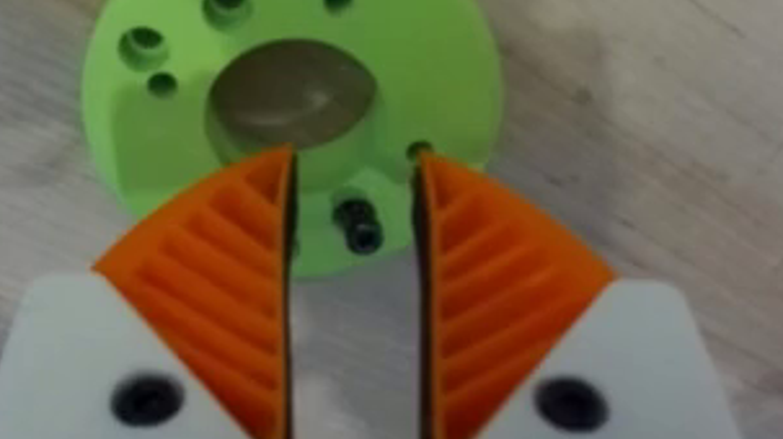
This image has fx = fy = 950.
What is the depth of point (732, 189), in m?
0.239
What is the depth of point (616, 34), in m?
0.213
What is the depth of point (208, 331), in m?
0.130
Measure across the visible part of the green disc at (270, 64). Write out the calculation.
True span ≈ 9.1 cm
Edges: (104, 5), (493, 145)
Apparent span = √((493 - 104)² + (145 - 5)²) = 413 px
